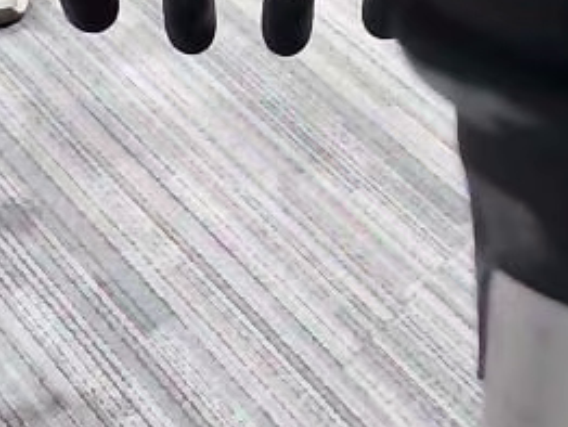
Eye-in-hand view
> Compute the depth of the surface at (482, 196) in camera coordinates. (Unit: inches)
3.0 in
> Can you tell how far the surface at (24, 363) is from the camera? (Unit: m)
0.488 m
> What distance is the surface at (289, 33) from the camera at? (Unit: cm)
18.1 cm
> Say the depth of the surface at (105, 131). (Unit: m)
0.624 m
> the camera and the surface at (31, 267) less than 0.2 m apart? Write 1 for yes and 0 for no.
0
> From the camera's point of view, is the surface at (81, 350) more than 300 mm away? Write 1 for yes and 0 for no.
1
